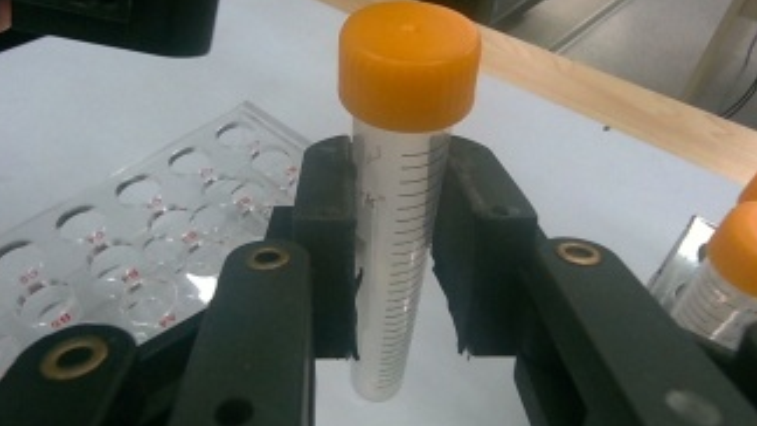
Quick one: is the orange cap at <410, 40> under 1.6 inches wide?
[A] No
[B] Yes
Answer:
B
